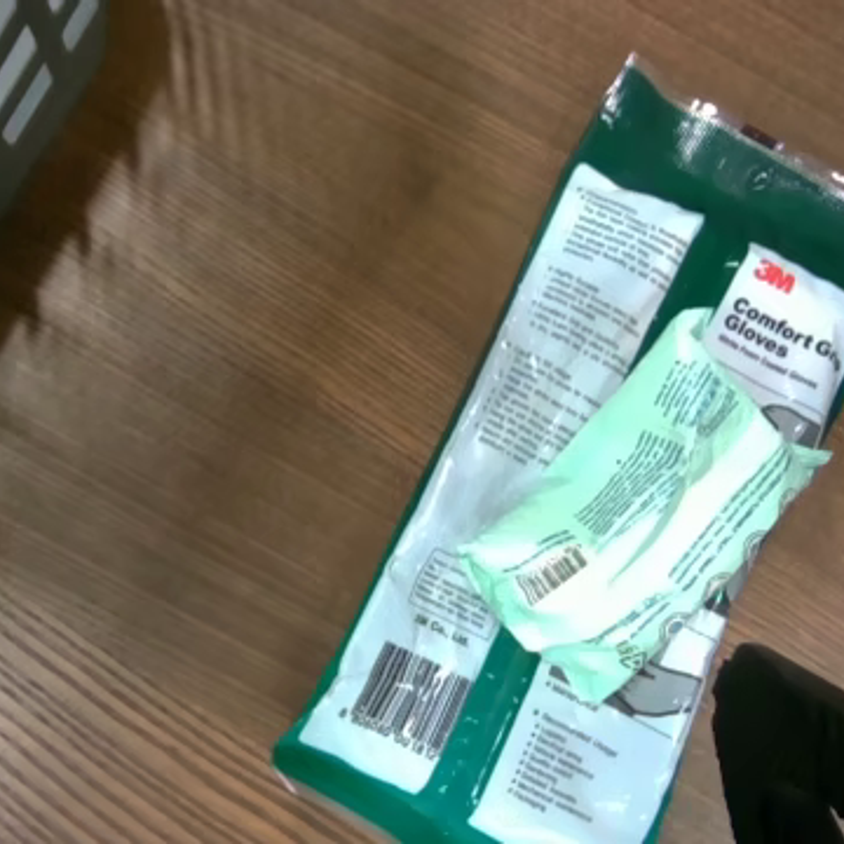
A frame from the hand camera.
Operator: How far apart are the fingertips and the green pack near [448, 739]?
[a] 19.7 cm
[b] 40.8 cm
[c] 58.8 cm
[d] 28.4 cm
Robot: a
